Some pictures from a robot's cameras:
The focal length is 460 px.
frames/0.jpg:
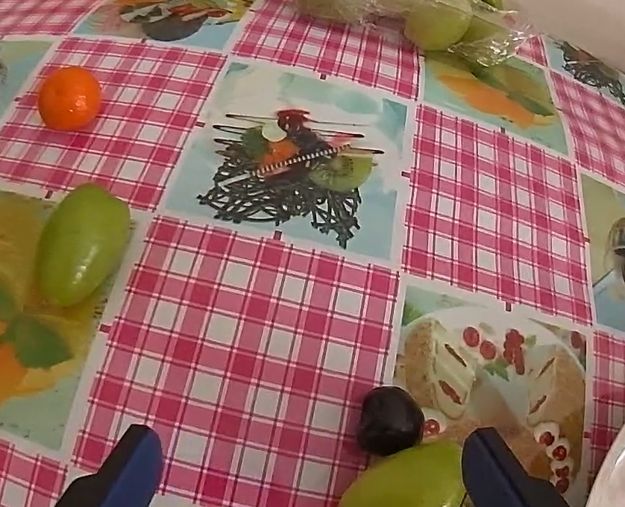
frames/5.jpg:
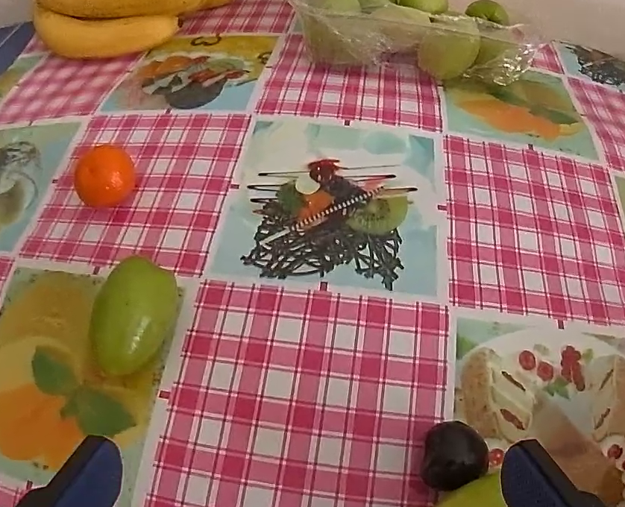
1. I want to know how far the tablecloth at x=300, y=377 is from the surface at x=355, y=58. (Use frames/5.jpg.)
0.23 m
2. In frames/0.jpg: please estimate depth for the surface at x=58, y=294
0.17 m
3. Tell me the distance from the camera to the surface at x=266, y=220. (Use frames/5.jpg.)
0.25 m
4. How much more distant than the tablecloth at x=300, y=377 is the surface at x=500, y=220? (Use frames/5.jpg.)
0.05 m
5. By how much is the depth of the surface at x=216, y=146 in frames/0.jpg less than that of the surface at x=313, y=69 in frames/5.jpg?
0.09 m
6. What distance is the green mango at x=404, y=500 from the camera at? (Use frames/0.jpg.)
0.14 m
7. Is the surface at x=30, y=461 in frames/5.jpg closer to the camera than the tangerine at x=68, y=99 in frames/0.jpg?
yes
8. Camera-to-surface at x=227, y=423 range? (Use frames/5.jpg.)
0.19 m
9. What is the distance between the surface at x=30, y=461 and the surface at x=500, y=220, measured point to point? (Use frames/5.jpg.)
0.28 m
